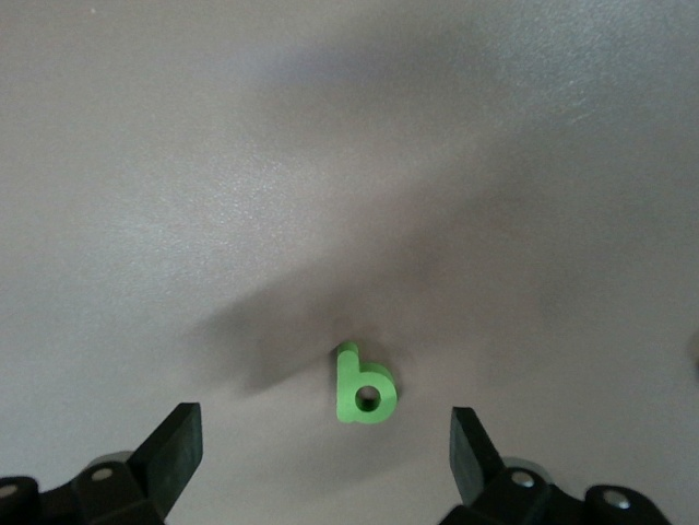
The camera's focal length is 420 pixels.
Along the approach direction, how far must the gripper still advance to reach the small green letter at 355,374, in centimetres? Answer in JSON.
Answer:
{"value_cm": 0.7}
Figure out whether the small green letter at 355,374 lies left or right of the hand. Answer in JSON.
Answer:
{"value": "right"}
